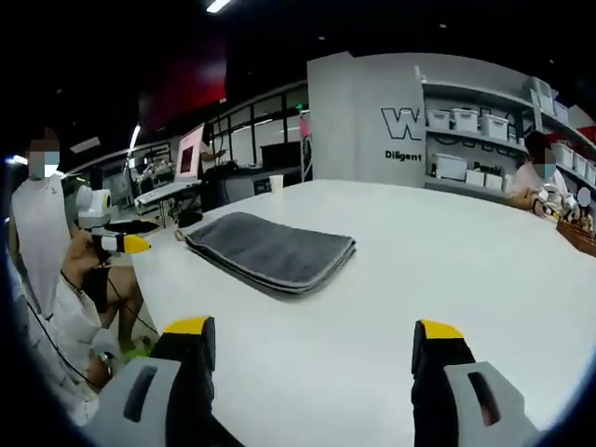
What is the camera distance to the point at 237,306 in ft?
0.824

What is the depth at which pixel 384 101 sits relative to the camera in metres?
2.172

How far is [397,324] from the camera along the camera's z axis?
0.664ft

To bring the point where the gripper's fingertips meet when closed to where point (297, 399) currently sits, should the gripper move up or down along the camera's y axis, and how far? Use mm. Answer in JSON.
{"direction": "down", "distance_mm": 95}

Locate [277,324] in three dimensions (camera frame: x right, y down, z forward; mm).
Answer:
(-38, 114, 222)

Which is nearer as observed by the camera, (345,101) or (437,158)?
(437,158)

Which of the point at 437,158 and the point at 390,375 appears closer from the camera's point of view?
the point at 390,375

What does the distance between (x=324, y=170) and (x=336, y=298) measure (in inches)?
113.88

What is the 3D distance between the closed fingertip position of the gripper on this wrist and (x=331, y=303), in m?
0.133

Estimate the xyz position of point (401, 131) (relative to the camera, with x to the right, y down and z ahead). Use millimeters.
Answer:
(1285, -1379, 2239)

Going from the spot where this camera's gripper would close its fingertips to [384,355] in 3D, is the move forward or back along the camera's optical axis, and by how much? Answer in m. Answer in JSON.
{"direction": "forward", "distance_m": 0.039}

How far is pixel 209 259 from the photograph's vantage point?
1.219 feet

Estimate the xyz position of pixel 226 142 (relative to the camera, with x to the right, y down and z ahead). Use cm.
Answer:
(-237.7, -259.5, 497.2)

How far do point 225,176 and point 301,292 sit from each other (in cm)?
273.7

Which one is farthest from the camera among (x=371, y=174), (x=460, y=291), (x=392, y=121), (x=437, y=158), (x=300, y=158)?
(x=300, y=158)

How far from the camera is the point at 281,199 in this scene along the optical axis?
2.713 ft

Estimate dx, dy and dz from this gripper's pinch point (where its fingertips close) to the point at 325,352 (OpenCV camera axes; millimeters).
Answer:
(7, 72, 52)

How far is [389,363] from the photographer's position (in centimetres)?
15.4

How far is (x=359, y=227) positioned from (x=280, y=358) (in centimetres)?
38.7

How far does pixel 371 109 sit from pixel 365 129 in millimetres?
334

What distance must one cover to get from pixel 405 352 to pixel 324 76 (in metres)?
3.307

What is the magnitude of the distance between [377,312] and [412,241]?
241 millimetres

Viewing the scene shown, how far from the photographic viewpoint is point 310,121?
2.729 m

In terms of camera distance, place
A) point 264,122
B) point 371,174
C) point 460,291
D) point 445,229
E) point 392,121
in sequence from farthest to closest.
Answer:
point 264,122, point 371,174, point 392,121, point 445,229, point 460,291

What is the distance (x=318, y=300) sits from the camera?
26.0 cm

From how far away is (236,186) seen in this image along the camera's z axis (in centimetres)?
249.9

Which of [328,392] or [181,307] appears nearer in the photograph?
[328,392]
